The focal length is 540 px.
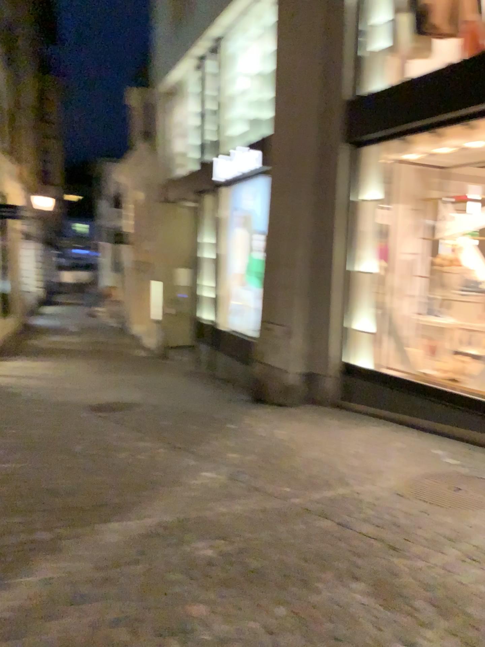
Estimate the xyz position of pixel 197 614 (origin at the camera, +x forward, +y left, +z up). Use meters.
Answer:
(2.19, 0.18, -1.21)

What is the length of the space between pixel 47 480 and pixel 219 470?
1.24m

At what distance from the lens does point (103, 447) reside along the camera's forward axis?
185 inches

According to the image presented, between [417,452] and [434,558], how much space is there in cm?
172

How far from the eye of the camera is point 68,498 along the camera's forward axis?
350 cm

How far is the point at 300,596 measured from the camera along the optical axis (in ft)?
7.65

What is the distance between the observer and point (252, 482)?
380 cm

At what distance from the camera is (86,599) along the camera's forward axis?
2.29 metres

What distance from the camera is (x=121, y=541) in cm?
287

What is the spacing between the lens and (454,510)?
10.8 ft

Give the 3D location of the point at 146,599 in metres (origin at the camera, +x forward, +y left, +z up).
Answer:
(2.30, 0.41, -1.21)

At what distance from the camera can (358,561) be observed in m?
2.66

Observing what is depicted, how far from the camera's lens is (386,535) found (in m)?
2.94

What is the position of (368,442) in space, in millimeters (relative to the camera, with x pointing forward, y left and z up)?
(4672, -1105, -1092)

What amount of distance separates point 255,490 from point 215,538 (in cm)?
78
